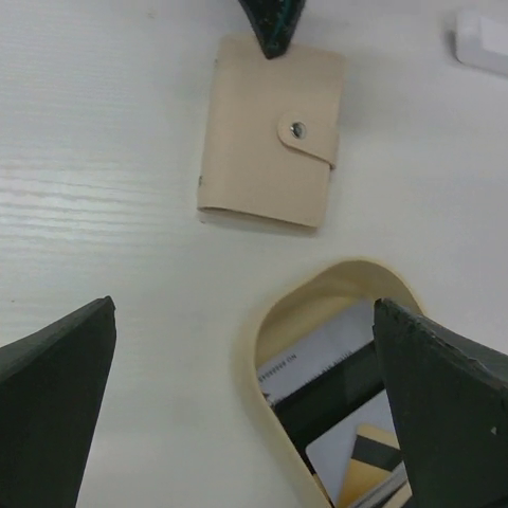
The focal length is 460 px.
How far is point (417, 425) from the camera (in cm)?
11.2
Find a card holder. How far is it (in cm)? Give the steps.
Pixel: (273, 138)
Edge pixels: (209, 120), (338, 139)
Span in the image = √((338 − 209)² + (139 − 120)²) = 130 px
True span ≈ 7.8 cm
Distance = focal length × true span ÷ span in the image = 460 × 7.8 ÷ 130 = 27.6 cm
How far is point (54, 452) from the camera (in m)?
0.103
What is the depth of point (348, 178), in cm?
29.6
